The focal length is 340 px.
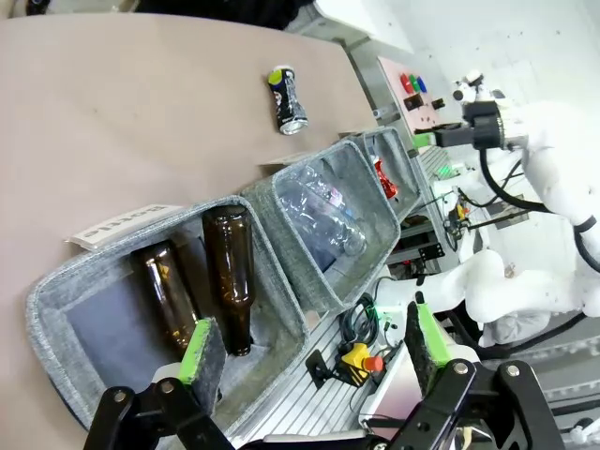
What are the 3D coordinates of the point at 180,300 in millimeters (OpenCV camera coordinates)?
(-127, 75, 341)

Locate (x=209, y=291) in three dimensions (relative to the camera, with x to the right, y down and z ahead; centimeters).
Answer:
(-11.8, 7.9, 42.8)

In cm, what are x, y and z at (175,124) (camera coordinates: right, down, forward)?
(-17.7, -15.0, 44.7)

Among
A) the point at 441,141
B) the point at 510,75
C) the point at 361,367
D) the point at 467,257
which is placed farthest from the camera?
the point at 510,75

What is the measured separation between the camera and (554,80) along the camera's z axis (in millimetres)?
2532

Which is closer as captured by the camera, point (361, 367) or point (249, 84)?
point (249, 84)

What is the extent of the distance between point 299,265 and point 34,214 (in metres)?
0.340

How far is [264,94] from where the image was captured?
627mm

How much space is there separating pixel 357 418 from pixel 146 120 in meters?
0.849

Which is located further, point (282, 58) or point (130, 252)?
point (282, 58)

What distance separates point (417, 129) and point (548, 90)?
6.838ft

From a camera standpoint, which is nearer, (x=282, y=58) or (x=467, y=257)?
(x=282, y=58)

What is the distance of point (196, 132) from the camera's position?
1.553ft

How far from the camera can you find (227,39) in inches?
22.66

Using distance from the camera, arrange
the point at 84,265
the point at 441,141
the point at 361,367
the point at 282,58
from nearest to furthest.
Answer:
the point at 84,265, the point at 441,141, the point at 282,58, the point at 361,367

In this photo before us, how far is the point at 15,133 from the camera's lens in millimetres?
266

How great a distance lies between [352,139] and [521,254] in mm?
3463

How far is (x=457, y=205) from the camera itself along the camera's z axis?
2.201 metres

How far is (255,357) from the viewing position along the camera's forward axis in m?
0.447

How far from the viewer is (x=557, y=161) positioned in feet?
1.598

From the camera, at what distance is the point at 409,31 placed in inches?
127.00

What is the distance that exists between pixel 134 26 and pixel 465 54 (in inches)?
142.90

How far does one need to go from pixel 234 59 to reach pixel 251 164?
22.1cm
